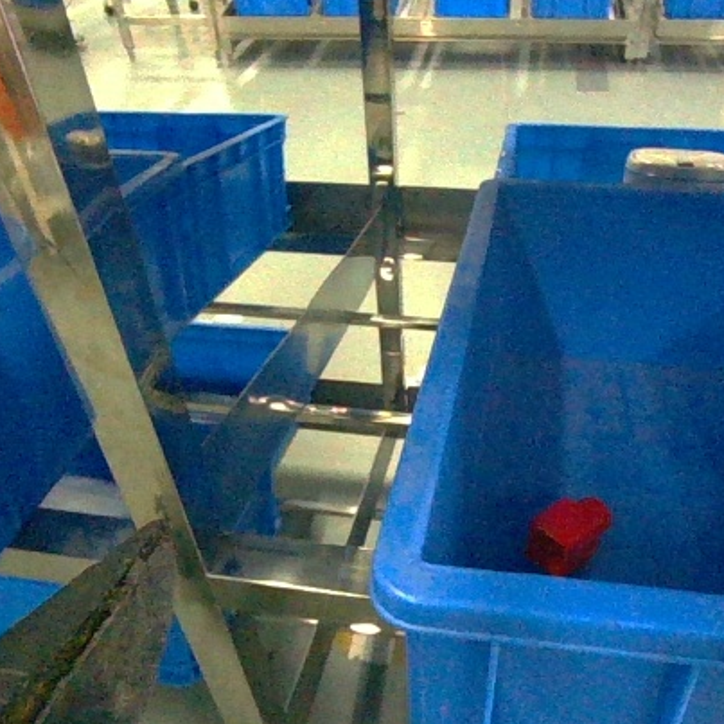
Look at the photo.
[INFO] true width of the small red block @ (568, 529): 60 millimetres
